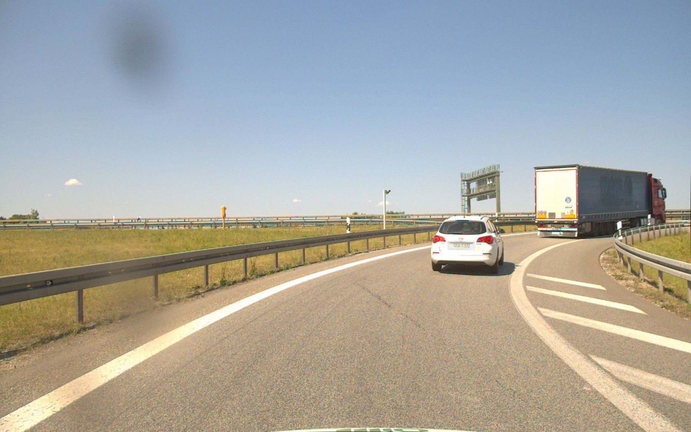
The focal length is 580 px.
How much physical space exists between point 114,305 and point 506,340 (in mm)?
6113

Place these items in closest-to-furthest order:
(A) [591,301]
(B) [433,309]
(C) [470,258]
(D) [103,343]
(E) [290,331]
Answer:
1. (D) [103,343]
2. (E) [290,331]
3. (B) [433,309]
4. (A) [591,301]
5. (C) [470,258]

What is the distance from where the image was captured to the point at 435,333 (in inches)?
300

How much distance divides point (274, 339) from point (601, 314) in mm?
5547

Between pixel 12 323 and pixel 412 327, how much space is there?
541cm

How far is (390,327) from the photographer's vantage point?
25.7ft

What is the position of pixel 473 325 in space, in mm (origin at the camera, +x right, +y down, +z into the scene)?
(1728, 1520, 8202)

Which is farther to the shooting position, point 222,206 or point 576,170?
point 222,206

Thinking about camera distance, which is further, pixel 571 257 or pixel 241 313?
pixel 571 257

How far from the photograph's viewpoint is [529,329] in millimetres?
8135

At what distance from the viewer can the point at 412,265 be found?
16.9 meters

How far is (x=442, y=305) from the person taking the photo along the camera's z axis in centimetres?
997

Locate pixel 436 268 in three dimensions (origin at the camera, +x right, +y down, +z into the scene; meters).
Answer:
(2.20, 1.36, 14.96)

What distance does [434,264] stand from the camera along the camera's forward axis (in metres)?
15.3

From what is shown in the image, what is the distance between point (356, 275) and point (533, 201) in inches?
893

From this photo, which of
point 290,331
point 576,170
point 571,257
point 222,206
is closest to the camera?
point 290,331

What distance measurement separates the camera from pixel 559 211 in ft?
109

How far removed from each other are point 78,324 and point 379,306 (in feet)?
14.7

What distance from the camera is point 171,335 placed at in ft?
23.4

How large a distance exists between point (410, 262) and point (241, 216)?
44.0 m

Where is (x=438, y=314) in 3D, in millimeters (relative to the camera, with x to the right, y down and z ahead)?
(1366, 1518, 9071)

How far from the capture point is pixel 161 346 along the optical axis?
652 cm

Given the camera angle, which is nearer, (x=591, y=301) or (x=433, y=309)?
(x=433, y=309)
